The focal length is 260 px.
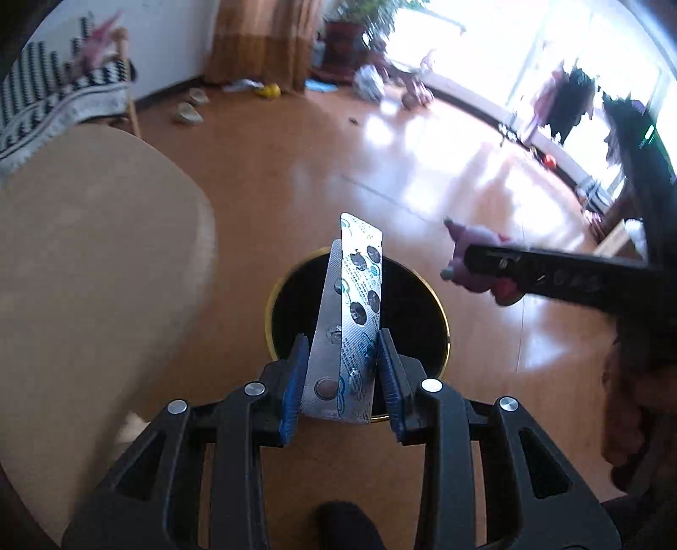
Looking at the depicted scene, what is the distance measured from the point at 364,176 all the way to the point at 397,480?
98.1 cm

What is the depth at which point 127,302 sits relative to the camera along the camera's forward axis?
0.307ft

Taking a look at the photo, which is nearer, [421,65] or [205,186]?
[205,186]

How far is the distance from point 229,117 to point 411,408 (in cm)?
148.6

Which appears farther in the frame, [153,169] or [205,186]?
[205,186]

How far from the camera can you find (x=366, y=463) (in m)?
0.421

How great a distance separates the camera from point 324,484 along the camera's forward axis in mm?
382

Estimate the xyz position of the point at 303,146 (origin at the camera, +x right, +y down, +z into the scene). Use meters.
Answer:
(-0.155, -0.550, 1.017)

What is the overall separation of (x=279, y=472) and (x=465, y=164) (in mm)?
1590

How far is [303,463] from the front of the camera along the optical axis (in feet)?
1.315

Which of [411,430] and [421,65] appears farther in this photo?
[421,65]

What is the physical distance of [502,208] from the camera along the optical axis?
1.099 metres

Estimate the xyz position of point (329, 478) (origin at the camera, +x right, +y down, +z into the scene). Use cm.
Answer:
(-1.9, 39.8, 39.1)

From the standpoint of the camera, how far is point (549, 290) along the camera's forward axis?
0.086 meters

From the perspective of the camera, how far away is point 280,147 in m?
0.981

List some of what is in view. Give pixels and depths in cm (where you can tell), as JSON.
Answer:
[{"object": "silver pill strip", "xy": [350, 322], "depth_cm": 12.2}, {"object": "black bin", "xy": [419, 305], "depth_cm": 38.7}, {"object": "bench", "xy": [85, 262]}]

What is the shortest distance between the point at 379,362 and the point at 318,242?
633mm

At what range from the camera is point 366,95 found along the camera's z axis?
1577 mm
